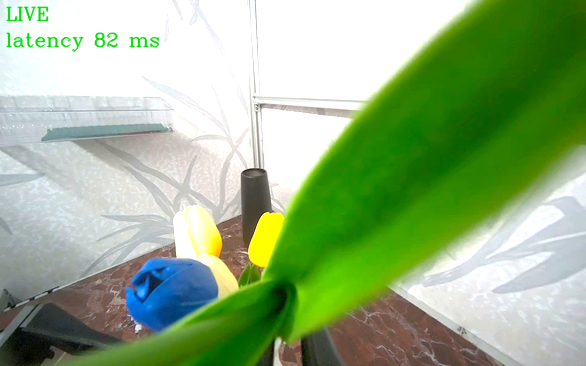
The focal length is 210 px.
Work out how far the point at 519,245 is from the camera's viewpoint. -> 33.6 cm.
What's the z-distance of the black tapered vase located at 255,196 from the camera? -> 55.3 cm.
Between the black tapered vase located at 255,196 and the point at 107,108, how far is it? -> 41.9 cm.
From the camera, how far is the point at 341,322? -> 41.6 cm.
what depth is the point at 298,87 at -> 61.2 cm.
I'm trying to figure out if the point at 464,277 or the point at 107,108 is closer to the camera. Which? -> The point at 464,277.
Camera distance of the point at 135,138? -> 58.2 cm.
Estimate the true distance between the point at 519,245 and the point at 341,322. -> 32.9 cm.
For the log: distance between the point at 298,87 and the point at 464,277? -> 58.2 cm.
